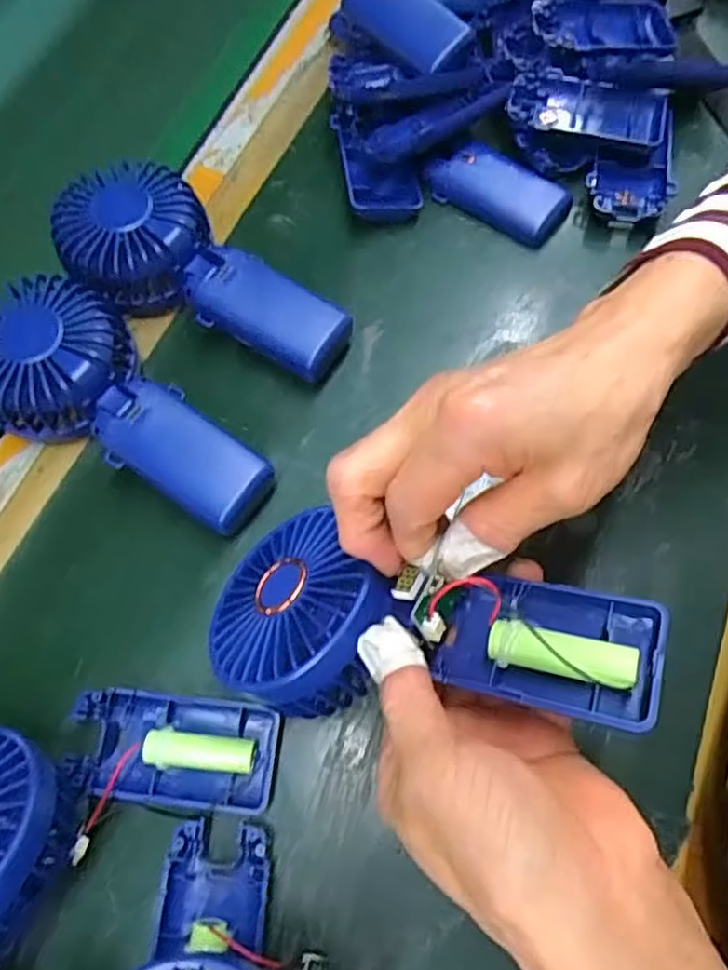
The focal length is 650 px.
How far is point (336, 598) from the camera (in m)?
0.225
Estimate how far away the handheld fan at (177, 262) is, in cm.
36.7
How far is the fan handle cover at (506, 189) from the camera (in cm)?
40.2
